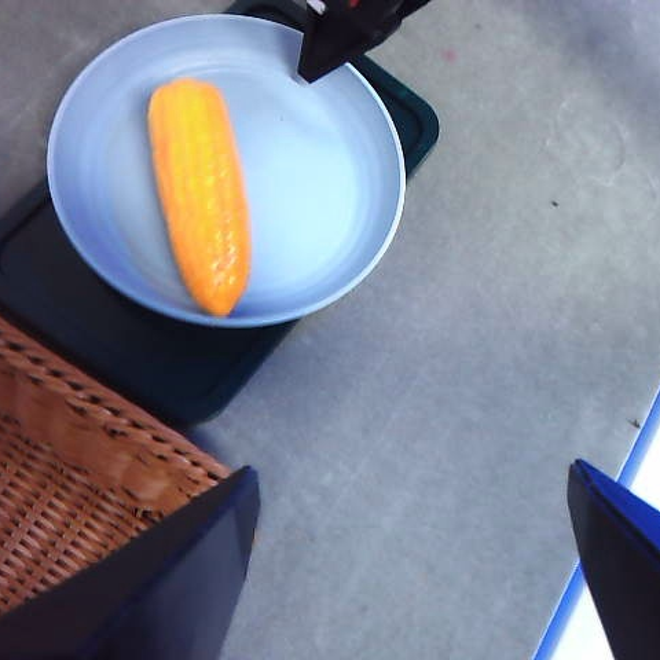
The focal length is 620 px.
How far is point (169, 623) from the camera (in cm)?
8.7
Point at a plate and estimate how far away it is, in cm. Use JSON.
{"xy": [323, 179], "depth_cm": 41.0}
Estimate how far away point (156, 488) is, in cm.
31.0
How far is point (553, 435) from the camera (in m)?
0.404
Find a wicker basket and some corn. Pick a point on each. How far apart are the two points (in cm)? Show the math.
Wicker basket: at (48, 483), depth: about 32.1 cm
Corn: at (201, 194), depth: about 35.2 cm
Gap across the image: about 16.9 cm
Depth gap = 35.2 - 32.1 = 3.1 cm
Distance = sqrt(gap across the image^2 + depth gap^2) = sqrt(16.9^2 + 3.1^2) = 17.2 cm
